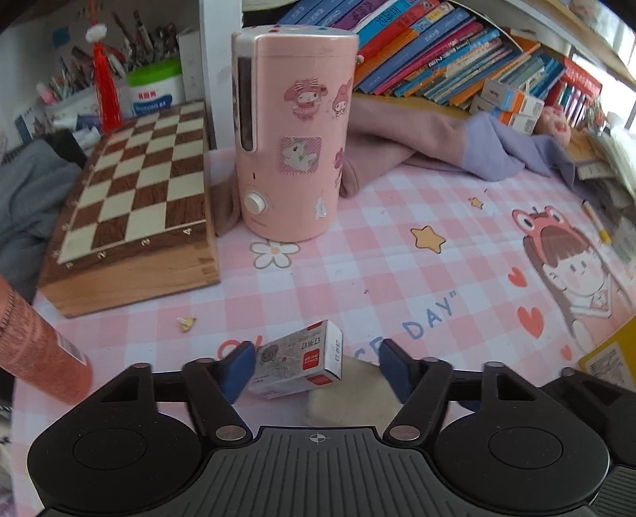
[request] Estimate the true distance between the surface at <465, 121> and the surface at <352, 202>.
[reply] 8.3 inches
[request] quick check: the surface at <263, 195> or the surface at <465, 121> closer to cam?
[reply] the surface at <263, 195>
[request] The surface at <150, 67> from the surface at <420, 259>, distance?
[reply] 17.7 inches
